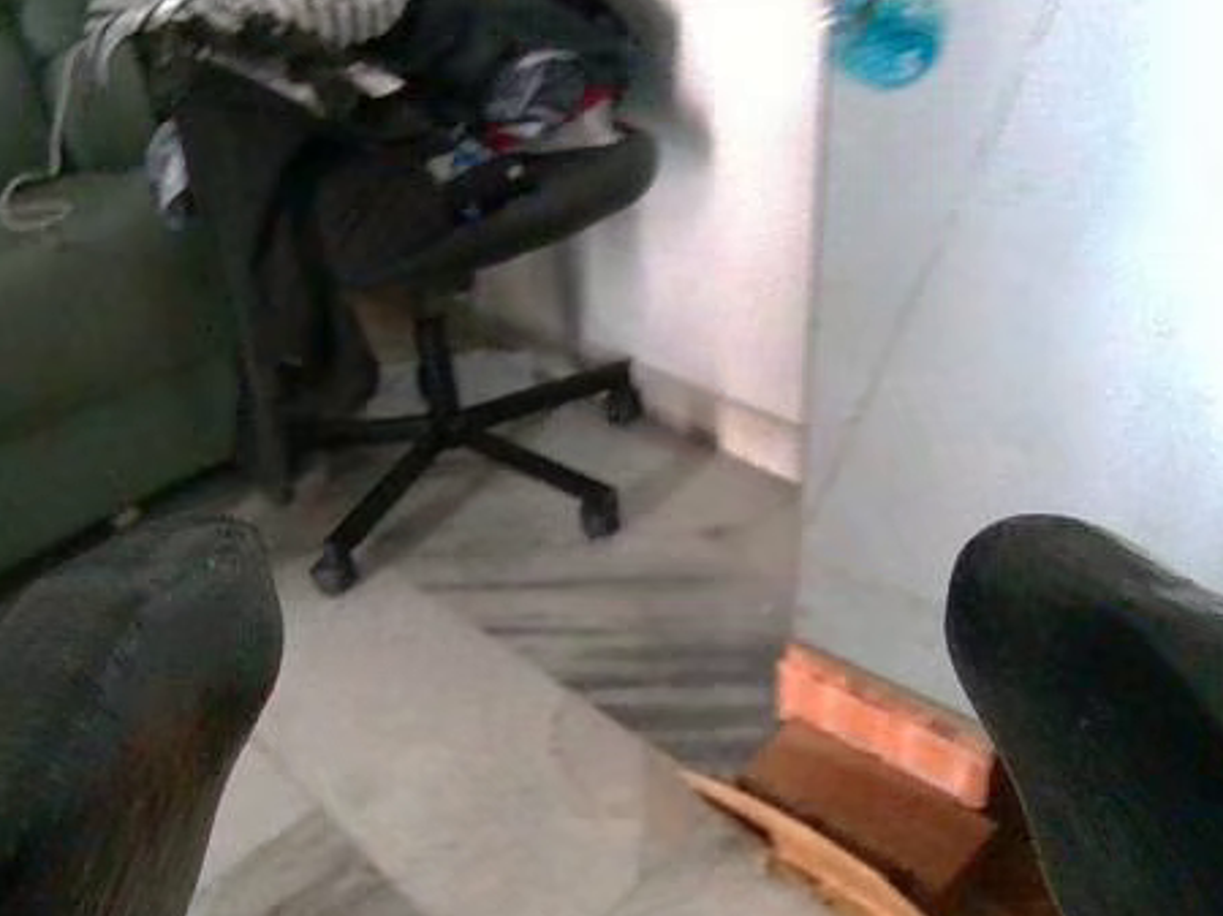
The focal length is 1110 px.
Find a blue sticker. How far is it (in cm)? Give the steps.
Position in the image: (887, 44)
Edge pixels: (836, 15), (936, 51)
Size in the image = √((936 - 836)² + (51 - 15)²) = 106 px
Actual size ≈ 6.3 cm
Depth = focal length · actual size / size in the image = 1110 · 6.3 / 106 = 66.0 cm
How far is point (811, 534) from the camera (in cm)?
83.7
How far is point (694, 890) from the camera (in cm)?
96.2
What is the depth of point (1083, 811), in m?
0.081
